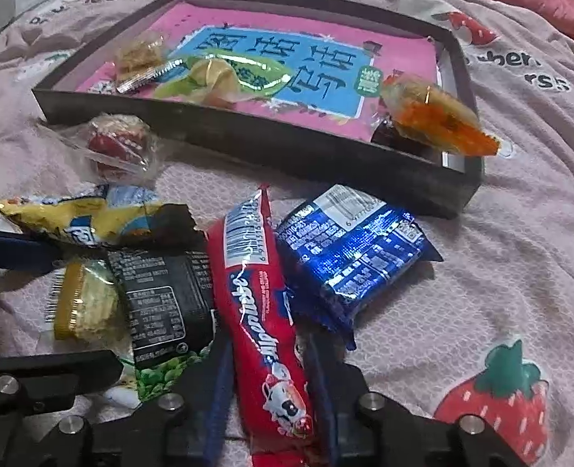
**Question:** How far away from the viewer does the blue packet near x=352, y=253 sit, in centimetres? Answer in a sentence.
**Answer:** Relative to the camera, the blue packet near x=352, y=253 sits at a depth of 12.6 cm.

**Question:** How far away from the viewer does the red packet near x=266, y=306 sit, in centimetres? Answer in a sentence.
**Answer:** Relative to the camera, the red packet near x=266, y=306 sits at a depth of 10.6 cm.

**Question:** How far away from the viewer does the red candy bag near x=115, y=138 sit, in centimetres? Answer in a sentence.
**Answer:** Relative to the camera, the red candy bag near x=115, y=138 sits at a depth of 13.5 cm.

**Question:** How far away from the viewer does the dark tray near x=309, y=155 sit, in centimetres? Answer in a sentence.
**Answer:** Relative to the camera, the dark tray near x=309, y=155 sits at a depth of 16.1 cm.

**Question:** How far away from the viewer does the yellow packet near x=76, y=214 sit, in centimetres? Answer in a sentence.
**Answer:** Relative to the camera, the yellow packet near x=76, y=214 sits at a depth of 12.9 cm.

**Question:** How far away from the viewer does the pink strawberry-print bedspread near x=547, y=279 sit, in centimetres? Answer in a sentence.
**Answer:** Relative to the camera, the pink strawberry-print bedspread near x=547, y=279 sits at a depth of 12.7 cm.

